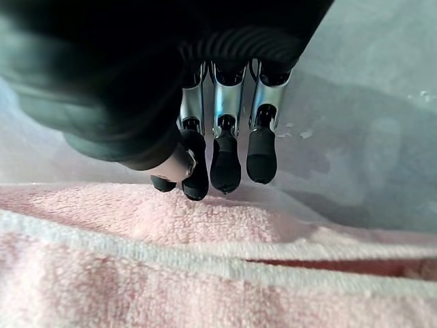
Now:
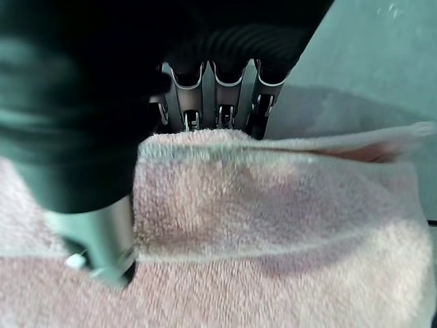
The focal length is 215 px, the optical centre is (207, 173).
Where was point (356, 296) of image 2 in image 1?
out of view
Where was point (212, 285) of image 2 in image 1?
out of view
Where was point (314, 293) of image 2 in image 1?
out of view
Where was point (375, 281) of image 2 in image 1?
out of view
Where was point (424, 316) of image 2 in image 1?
out of view
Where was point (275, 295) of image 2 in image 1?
out of view
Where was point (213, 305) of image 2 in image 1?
out of view
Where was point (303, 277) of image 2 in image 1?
out of view
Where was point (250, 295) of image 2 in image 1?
out of view
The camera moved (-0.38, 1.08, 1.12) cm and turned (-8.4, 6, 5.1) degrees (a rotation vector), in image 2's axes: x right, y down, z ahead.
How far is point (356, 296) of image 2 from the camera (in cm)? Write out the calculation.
Same point in image 1: out of view, so can't triangulate
Depth by eye ≈ 13.0 cm
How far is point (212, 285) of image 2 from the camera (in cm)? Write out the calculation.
Same point in image 1: out of view, so can't triangulate
Depth by eye ≈ 12.0 cm
